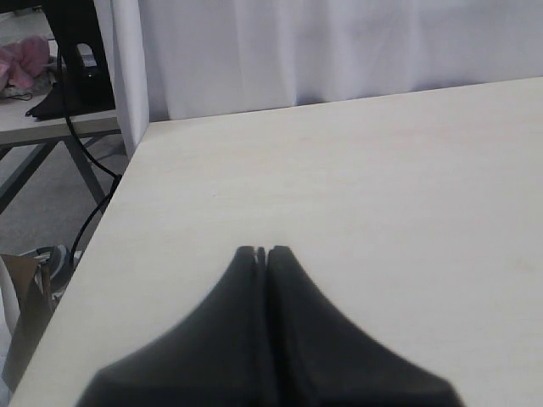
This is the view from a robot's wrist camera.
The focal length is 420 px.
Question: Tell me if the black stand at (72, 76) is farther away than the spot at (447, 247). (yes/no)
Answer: Yes.

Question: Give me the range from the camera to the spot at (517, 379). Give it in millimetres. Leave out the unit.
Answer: 258

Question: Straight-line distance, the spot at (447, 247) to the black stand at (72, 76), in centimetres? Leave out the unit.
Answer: 76.0

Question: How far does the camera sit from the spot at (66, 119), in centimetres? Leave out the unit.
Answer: 79.7

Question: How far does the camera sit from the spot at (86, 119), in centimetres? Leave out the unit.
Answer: 79.0

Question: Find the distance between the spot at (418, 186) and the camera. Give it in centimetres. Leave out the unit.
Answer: 44.6

